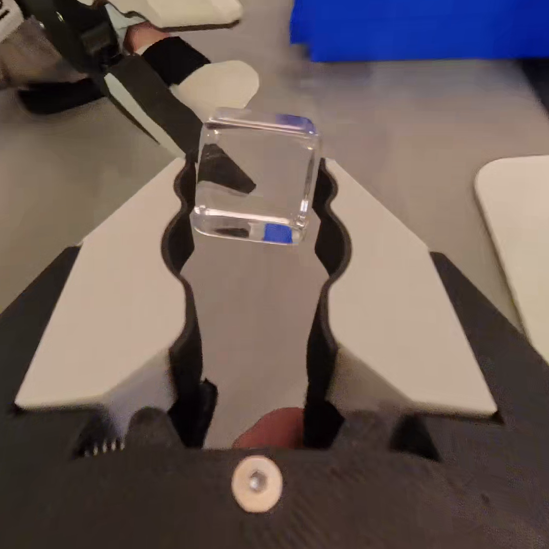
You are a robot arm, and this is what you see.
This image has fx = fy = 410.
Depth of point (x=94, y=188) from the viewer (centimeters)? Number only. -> 35.8
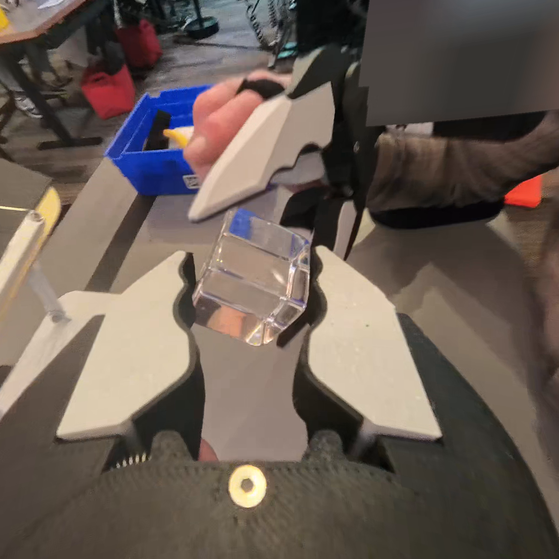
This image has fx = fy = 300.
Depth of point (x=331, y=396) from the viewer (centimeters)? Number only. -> 6.8
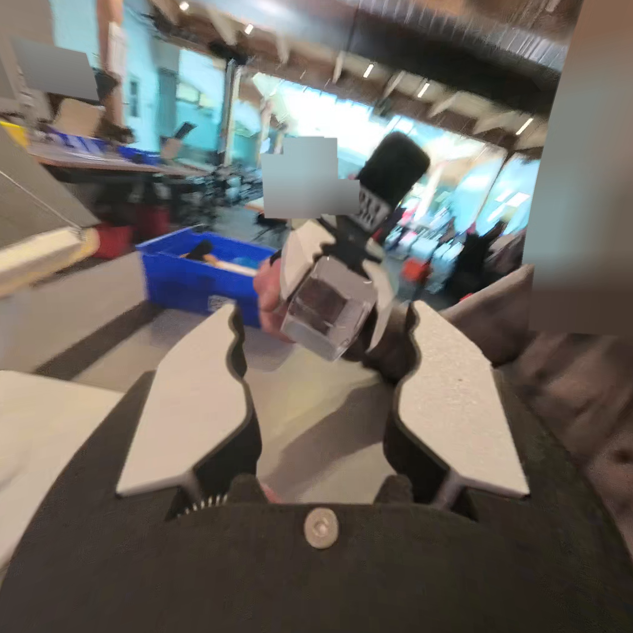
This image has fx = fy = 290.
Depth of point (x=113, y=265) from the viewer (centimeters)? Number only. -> 63.6
